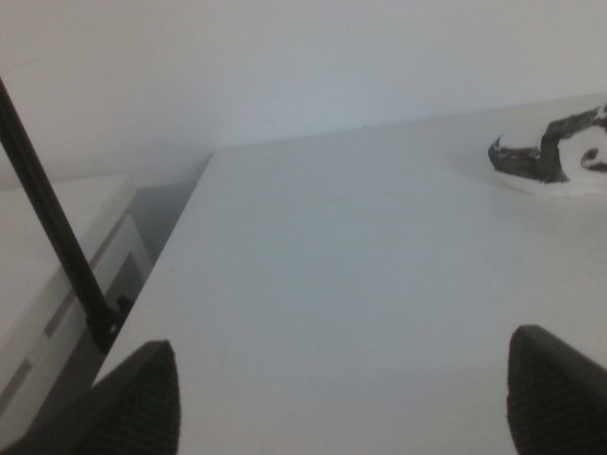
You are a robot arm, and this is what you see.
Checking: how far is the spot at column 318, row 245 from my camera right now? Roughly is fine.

18 in

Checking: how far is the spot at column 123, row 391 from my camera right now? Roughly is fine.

4 in

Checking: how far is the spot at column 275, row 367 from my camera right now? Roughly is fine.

14 in

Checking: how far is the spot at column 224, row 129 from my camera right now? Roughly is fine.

26 in

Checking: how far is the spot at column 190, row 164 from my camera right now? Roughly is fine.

27 in

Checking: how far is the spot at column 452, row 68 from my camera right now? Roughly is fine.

23 in

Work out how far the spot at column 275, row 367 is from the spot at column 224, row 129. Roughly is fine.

15 in

